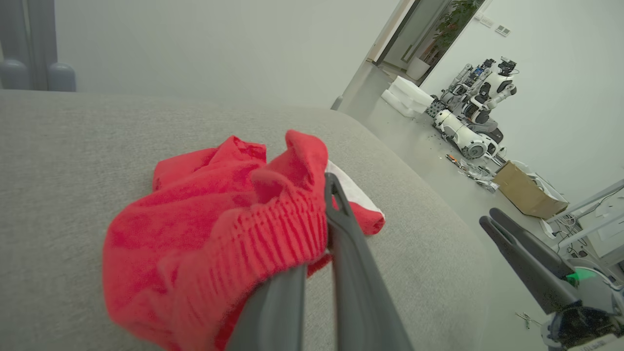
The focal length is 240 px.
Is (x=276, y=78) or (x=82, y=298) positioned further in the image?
(x=276, y=78)

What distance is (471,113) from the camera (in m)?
2.462

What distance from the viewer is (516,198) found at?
2.064 meters

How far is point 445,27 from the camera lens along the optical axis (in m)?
3.831

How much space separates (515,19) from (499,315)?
142.70 inches

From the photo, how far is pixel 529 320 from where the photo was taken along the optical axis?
0.998 meters

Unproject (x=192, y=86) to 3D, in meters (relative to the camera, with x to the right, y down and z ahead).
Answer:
(-0.325, -0.223, 0.644)

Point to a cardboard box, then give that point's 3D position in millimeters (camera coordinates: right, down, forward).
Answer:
(529, 192), at (1877, 215, 1997)

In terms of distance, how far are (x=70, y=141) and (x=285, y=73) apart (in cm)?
70.9

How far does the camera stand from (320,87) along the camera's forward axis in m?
0.998

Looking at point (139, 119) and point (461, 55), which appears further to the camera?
point (461, 55)

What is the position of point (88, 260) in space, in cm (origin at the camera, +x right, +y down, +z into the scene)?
(-13.9, 5.8, 14.3)

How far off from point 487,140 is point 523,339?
193.6 centimetres

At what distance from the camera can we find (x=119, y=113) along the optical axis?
249 mm

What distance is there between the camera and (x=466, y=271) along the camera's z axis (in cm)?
36.2

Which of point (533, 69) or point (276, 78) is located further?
point (533, 69)

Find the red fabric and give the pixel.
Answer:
(220,229)

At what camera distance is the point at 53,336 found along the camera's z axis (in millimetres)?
112

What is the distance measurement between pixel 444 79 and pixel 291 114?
378.7 centimetres
